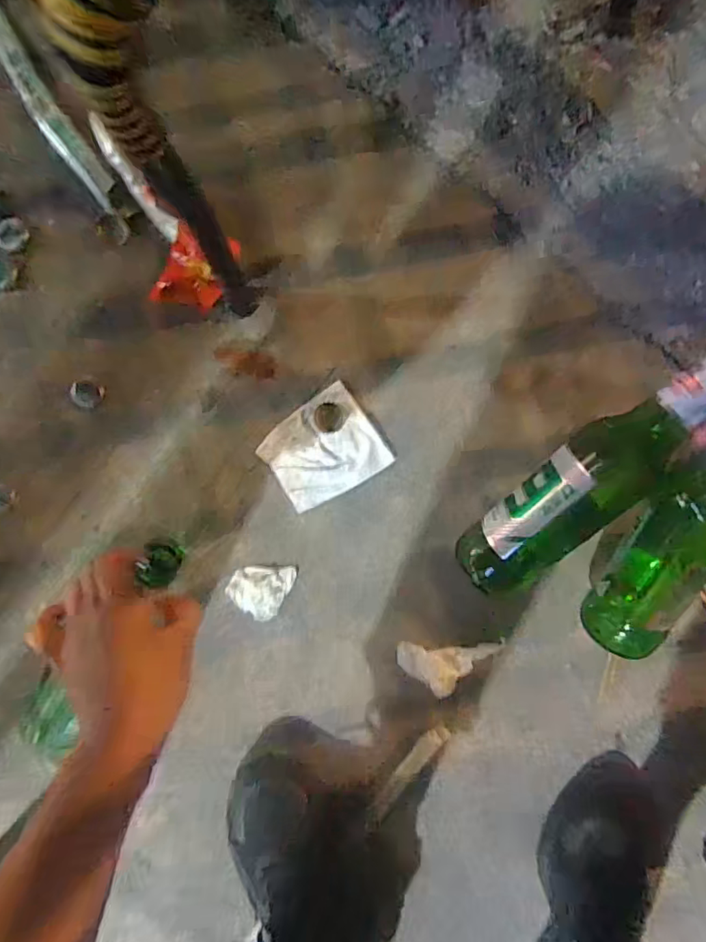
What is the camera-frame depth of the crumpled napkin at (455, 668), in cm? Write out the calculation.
Edges: (396, 648), (502, 649)
Actual size across the view ≈ 9.9 cm
Apparent size = √((502 − 396)² + (649 − 648)²) = 106 px
Focal length ≈ 540 px
Distance = focal length × actual size ÷ apparent size = 540 × 9.9 ÷ 106 = 50.4 cm
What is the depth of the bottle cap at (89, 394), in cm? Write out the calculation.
Edges: (68, 394), (105, 394)
Actual size across the view ≈ 3.2 cm
Apparent size = 105 − 68 = 37 px
Distance = focal length × actual size ÷ apparent size = 540 × 3.2 ÷ 37 = 46.7 cm
